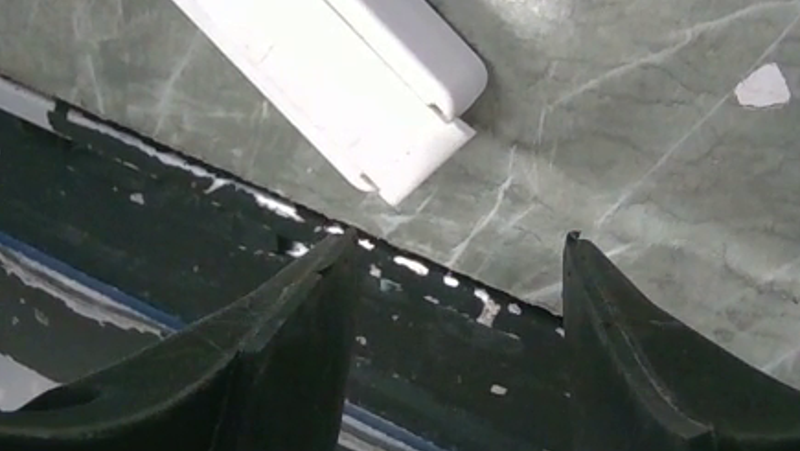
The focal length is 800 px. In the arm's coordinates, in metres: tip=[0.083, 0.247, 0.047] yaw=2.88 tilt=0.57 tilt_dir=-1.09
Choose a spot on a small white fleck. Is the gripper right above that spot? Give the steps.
Small white fleck: pixel (764, 89)
Going straight down, the gripper lands at: (529, 165)
Offset right in the image ≈ 0.046 m
Offset up in the image ≈ 0.025 m
Image right, in the arm's axes = (cos(yaw), sin(yaw)) = (cos(2.88), sin(2.88)) = (-0.966, 0.259)
Image up, in the arm's axes = (-sin(yaw), cos(yaw)) = (-0.259, -0.966)
Move = offset right × image right + offset up × image up = 0.046 × (-0.966, 0.259) + 0.025 × (-0.259, -0.966) = (-0.051, -0.012) m
Goal = tip + move = (0.083, 0.247) + (-0.051, -0.012) = (0.032, 0.235) m
Distance to move = √((-0.051)² + (-0.012)²) = 0.052 m
Lined up (within 0.02 m)? 0.052 ≥ 0.02, so no
